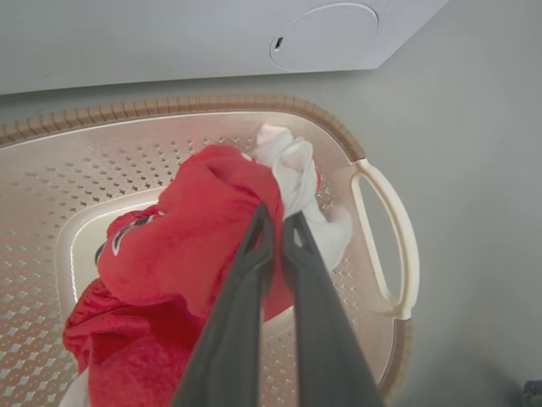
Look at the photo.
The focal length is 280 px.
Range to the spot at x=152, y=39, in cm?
Roughly 25 cm.

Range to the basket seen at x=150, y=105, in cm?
Roughly 19 cm.

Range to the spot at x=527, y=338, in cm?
Roughly 40 cm.

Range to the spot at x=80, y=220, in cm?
Roughly 30 cm.

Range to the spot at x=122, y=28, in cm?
Roughly 23 cm.

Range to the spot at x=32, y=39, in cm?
Roughly 23 cm.

